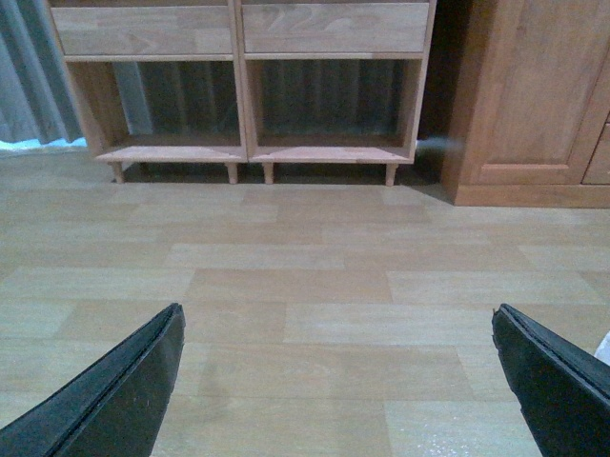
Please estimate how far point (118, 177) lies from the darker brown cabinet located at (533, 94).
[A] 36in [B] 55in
B
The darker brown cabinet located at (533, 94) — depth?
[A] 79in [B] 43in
B
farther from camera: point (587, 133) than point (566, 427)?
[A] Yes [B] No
A
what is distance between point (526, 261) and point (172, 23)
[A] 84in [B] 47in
B
